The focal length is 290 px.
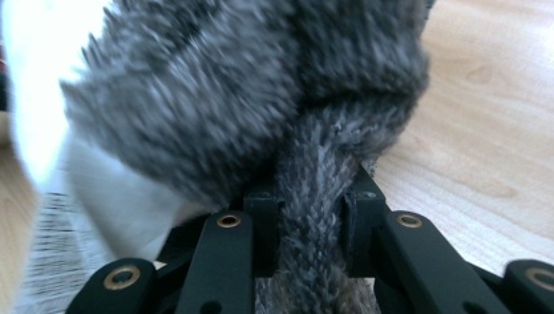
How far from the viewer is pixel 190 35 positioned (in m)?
0.072

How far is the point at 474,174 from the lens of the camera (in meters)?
0.153

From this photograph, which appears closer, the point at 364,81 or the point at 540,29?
the point at 364,81

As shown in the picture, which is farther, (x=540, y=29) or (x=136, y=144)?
(x=540, y=29)

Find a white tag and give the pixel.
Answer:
[122,198]

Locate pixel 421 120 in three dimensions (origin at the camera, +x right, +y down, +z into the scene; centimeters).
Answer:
(8.7, -2.2, 17.2)

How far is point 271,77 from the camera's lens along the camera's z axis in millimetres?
73

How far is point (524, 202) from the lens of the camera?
0.464 feet

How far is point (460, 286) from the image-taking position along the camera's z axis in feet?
0.165

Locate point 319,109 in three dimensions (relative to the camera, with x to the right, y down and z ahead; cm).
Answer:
(1.2, -1.3, 8.2)

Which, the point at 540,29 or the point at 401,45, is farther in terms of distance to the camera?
the point at 540,29

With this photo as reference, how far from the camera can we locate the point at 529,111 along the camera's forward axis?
15.7 cm

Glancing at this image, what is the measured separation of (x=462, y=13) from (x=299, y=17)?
0.181 m

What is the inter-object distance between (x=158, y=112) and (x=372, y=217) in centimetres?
6.0

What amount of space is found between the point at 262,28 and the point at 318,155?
0.035 metres

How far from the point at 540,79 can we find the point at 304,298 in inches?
7.29

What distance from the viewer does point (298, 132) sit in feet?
0.269

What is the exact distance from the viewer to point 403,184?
0.529ft
